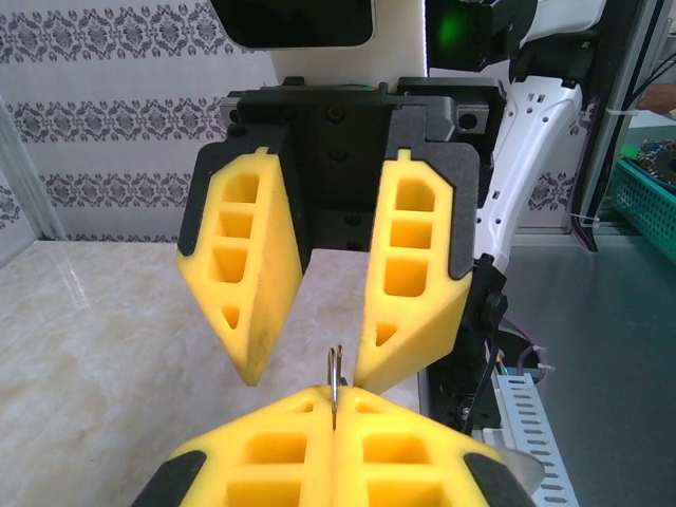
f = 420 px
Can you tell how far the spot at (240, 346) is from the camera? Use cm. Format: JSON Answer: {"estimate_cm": 10.3}
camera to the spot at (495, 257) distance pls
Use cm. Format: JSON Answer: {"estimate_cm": 39.3}
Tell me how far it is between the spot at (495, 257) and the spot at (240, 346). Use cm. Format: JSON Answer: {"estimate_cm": 34.2}
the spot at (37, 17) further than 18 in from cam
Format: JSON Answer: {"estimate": true}
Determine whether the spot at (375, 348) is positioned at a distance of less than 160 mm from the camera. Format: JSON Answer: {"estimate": true}
